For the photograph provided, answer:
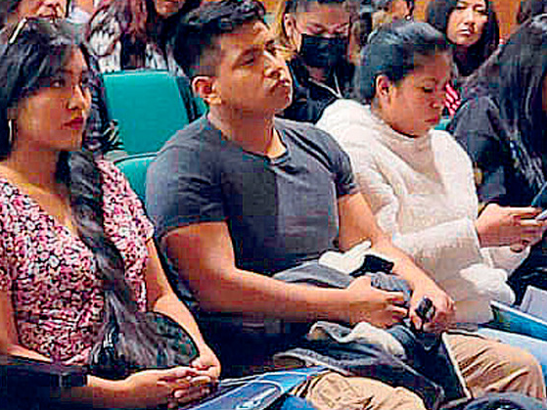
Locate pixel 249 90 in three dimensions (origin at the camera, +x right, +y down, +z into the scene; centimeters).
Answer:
(-5, -23, 314)

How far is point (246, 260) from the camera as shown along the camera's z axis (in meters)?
3.13

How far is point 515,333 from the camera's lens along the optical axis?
11.5ft

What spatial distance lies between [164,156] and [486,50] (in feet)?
8.41

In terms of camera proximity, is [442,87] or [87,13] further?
[87,13]

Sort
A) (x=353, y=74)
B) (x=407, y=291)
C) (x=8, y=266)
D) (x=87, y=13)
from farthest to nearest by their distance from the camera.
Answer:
(x=87, y=13)
(x=353, y=74)
(x=407, y=291)
(x=8, y=266)

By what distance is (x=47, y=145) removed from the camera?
277cm

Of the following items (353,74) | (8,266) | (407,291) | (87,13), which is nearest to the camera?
(8,266)

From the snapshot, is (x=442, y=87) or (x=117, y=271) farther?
(x=442, y=87)

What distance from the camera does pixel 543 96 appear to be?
3845mm

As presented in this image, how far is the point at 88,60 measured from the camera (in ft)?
10.0

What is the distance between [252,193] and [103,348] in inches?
20.6

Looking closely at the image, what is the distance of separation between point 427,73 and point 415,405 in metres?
0.88

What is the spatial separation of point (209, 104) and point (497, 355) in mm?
778

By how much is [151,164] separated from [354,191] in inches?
18.4

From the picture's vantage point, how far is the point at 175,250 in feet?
9.92

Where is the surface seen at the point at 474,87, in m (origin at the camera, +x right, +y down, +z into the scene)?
(0.52, -0.30, 4.08)

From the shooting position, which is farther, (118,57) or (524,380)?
(118,57)

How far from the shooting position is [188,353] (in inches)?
111

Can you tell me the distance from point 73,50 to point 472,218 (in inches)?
44.0

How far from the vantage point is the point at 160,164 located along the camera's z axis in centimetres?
306

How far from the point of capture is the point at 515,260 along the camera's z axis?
12.0 ft

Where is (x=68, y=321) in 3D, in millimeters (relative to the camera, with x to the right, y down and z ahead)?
(-354, 202, 2732)
